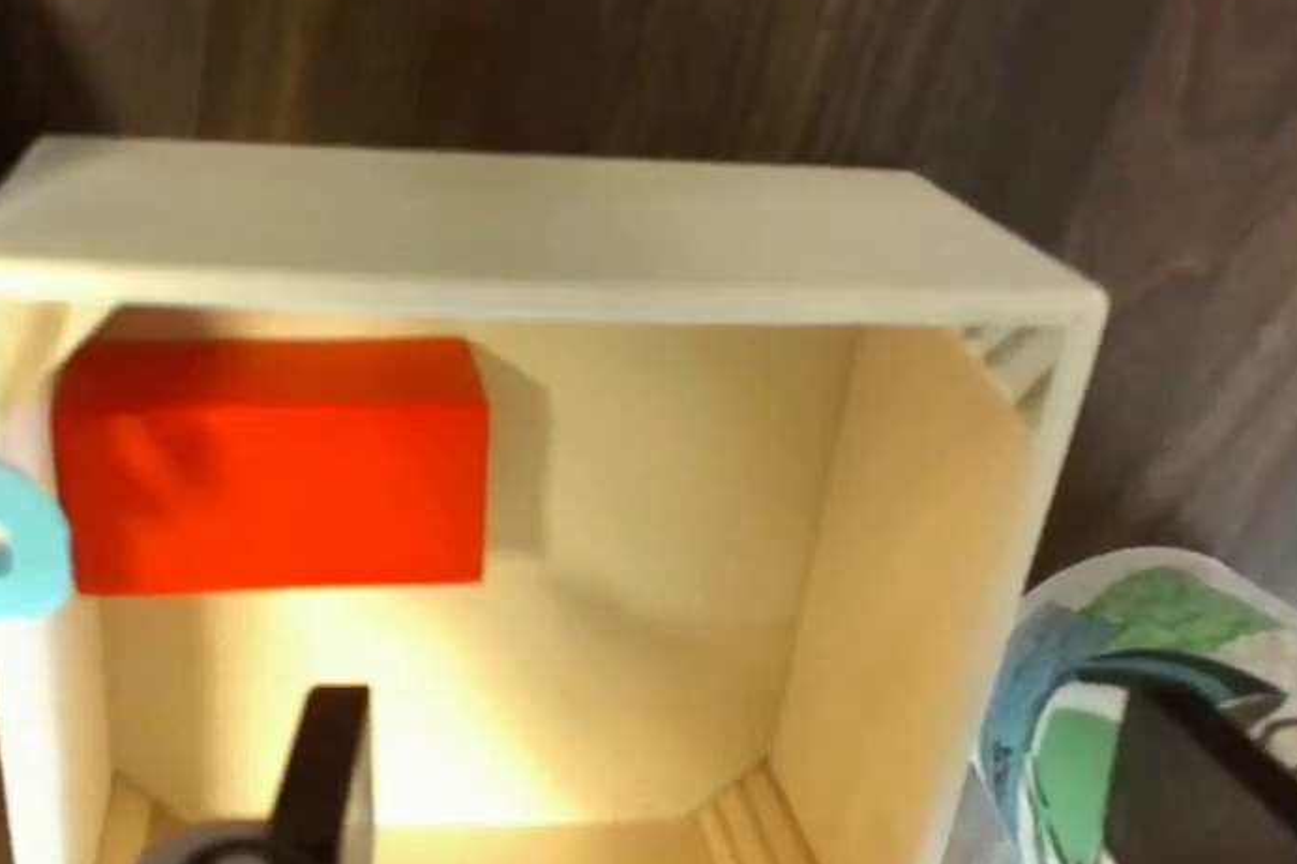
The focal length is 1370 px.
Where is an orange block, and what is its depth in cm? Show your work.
Pixel: (267, 460)
Edge pixels: (270, 342), (272, 587)
Apparent size = √((272 - 270)² + (587 - 342)²) = 245 px
Actual size ≈ 3.6 cm
Distance from the camera = focal length · actual size / apparent size = 1370 · 3.6 / 245 = 20.1 cm
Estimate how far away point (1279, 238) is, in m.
0.225
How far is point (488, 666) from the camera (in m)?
0.249
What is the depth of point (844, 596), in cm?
23.0
